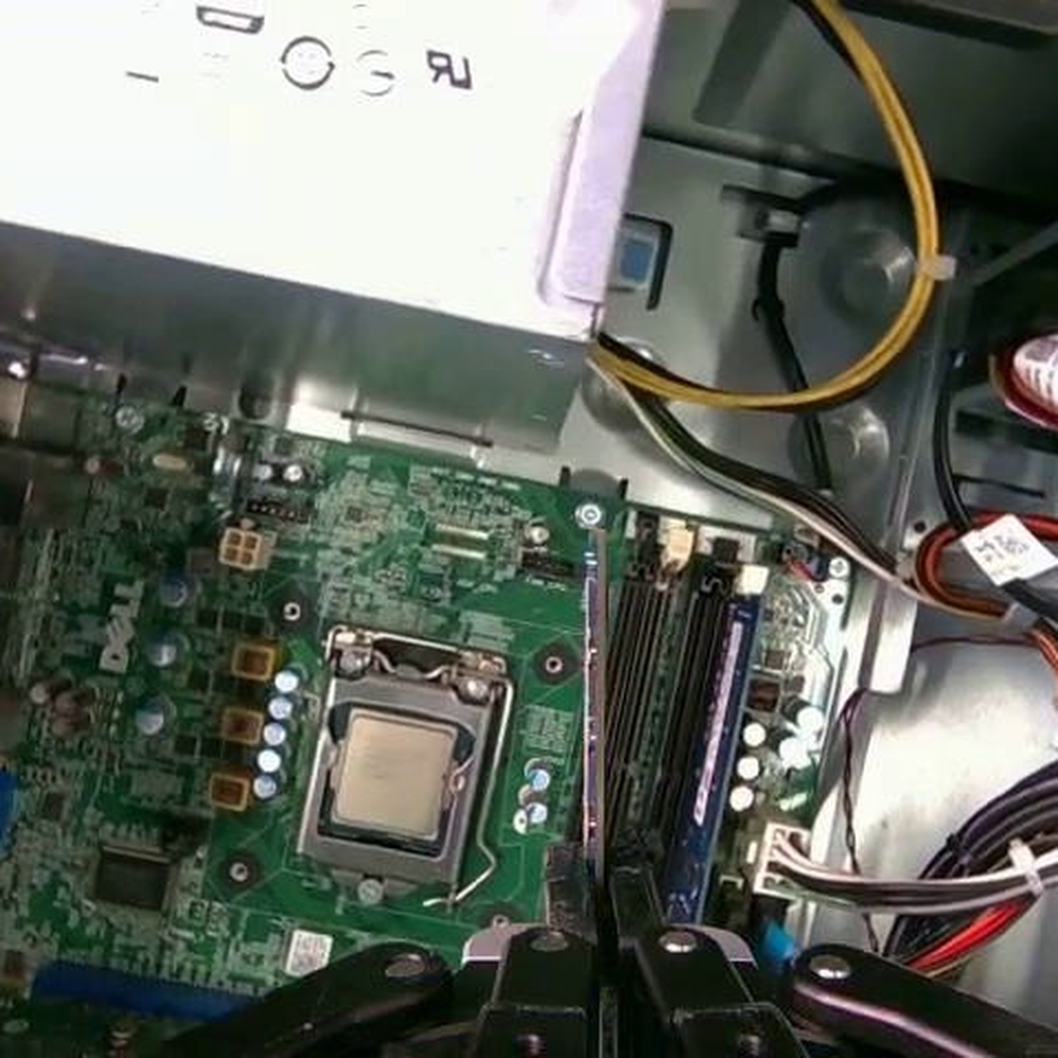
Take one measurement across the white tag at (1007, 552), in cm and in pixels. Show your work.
True size ≈ 1.4 cm
Edges: (982, 527), (1032, 577)
Size in pixels = √((1032 - 982)² + (577 - 527)²) = 71 px
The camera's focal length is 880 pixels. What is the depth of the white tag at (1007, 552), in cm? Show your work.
Distance = focal length · true size / size in pixels = 880 · 1.4 / 71 = 17.4 cm
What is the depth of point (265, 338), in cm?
15.4
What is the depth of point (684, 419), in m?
0.260
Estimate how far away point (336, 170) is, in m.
0.106
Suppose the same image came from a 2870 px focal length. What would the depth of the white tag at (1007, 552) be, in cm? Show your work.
Distance = focal length · true size / size in pixels = 2870 · 1.4 / 71 = 56.6 cm
